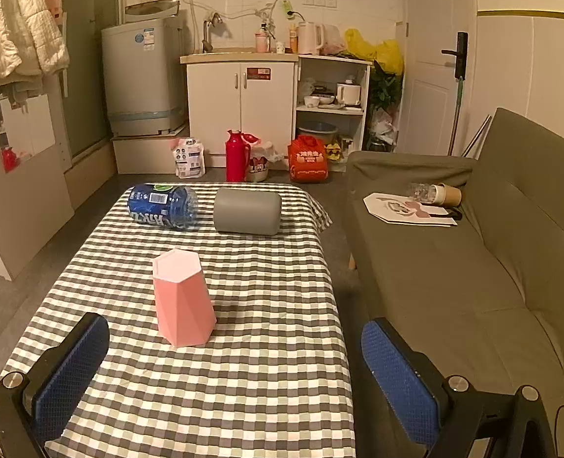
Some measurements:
From this vantage point, how far off is the spot at pixel [92, 160]? Use cm. Digits only. 164.5
Could you check which is nearer to the camera, the spot at pixel [51, 337] or the spot at pixel [71, 70]? spot at pixel [51, 337]
What's the distance from my viewpoint to the spot at pixel [177, 297]? Use cm. Digits only. 26.8
